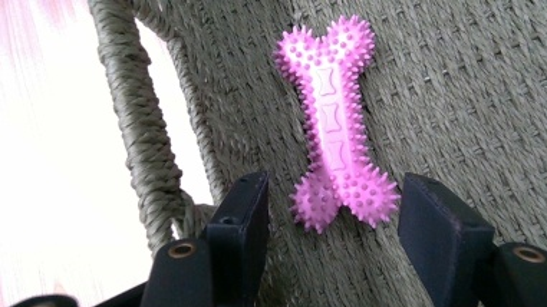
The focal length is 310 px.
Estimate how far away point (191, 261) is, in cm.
6.3
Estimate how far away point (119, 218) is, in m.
0.23
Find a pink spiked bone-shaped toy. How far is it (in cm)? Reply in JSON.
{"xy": [322, 62], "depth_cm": 17.1}
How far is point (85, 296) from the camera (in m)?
0.23
